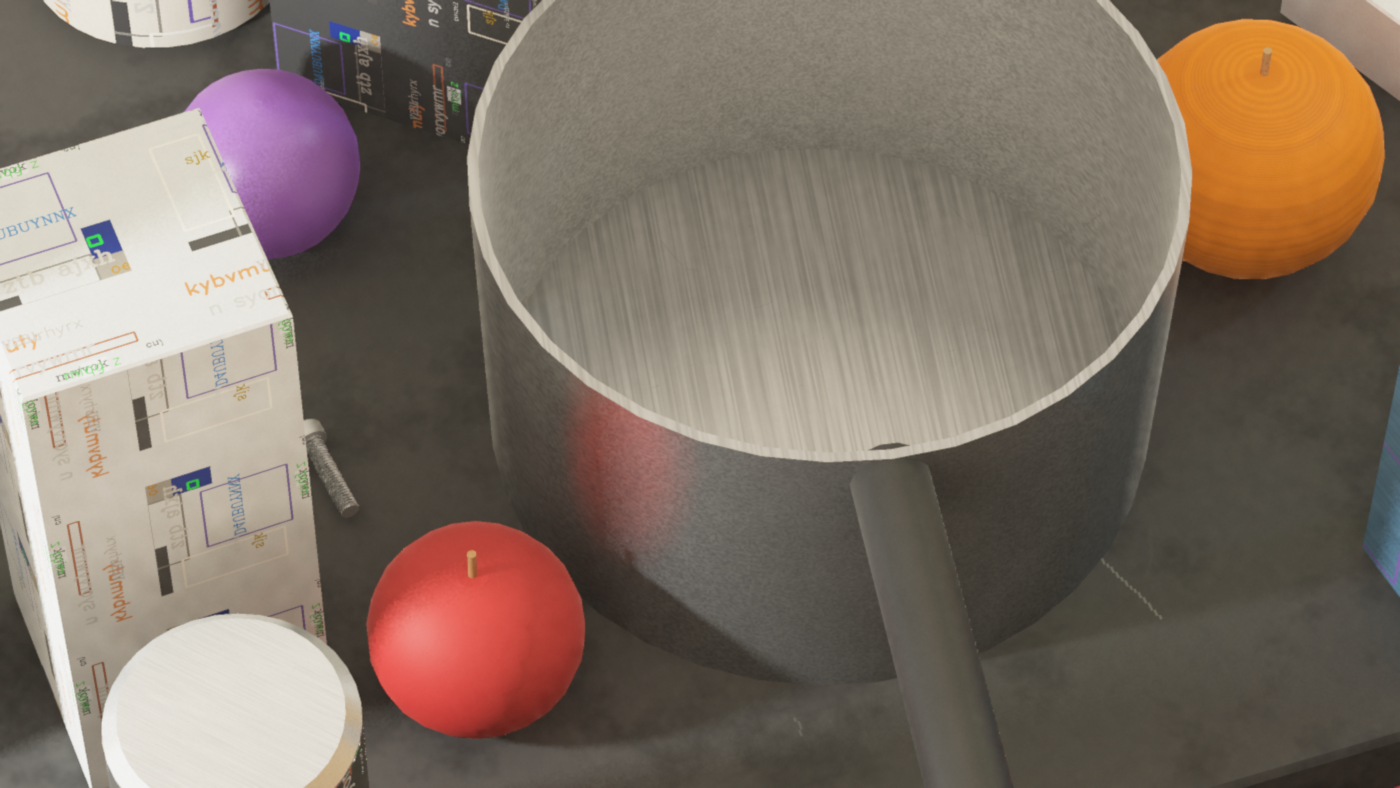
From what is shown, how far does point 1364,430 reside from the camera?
1.46 m

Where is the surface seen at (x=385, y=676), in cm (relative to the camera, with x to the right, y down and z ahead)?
(-8.7, 7.8, 136.7)

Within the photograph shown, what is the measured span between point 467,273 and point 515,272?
1.42 inches

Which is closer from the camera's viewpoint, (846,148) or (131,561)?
(131,561)

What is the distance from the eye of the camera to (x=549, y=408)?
1.35 m

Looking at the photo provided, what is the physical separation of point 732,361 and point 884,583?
0.19 metres

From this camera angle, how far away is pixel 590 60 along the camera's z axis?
1.44 meters

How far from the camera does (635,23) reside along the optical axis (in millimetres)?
1440

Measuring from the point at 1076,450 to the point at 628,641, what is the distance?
0.484ft

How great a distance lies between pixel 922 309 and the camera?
4.842 feet

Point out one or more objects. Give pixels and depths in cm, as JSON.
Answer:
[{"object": "bolt", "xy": [328, 469], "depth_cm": 143.7}, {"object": "box", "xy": [144, 411], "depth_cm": 125.0}]

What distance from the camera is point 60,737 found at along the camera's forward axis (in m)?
1.39

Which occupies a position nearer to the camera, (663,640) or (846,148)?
(663,640)

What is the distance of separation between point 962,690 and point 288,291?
0.32 m

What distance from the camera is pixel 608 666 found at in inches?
55.38

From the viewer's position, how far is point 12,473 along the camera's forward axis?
1.31m

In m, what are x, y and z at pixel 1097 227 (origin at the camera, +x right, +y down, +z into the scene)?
(0.118, -0.049, 1.466)

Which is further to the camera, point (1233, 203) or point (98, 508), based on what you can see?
point (1233, 203)
